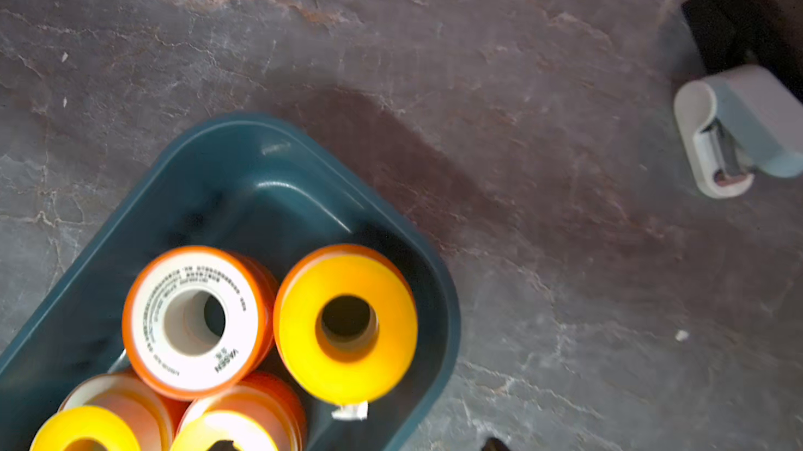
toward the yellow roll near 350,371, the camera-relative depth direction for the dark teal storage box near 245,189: closer
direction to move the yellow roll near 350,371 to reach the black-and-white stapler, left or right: right
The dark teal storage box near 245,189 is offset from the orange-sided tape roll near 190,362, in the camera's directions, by 1.2 cm to the right, 8.7 cm up and 5.0 cm forward.
